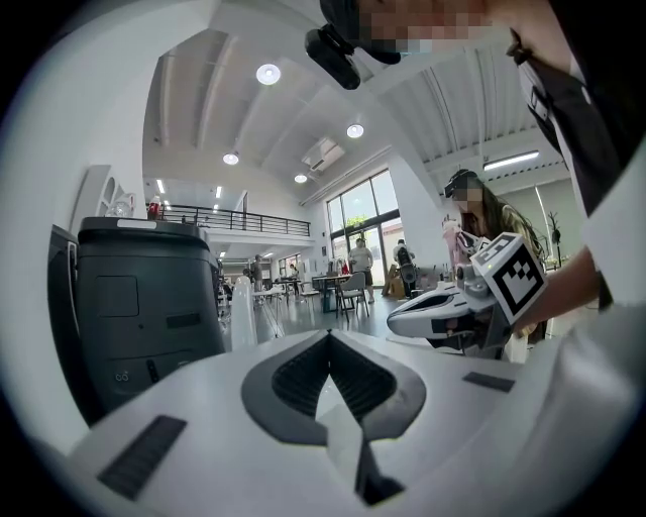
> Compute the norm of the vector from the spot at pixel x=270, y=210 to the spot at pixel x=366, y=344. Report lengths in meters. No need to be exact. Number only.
6.6
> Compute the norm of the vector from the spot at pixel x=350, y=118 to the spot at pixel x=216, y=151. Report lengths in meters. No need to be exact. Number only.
4.6
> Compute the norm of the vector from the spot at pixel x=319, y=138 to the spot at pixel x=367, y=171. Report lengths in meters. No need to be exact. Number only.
2.0
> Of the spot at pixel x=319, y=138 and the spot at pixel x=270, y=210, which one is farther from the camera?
spot at pixel x=270, y=210
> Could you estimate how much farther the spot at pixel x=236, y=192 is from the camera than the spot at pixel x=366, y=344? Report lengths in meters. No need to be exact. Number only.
5.1
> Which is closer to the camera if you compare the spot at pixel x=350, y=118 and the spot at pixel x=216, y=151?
spot at pixel x=350, y=118
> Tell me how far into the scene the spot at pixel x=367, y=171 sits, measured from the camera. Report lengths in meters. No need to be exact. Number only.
5.0
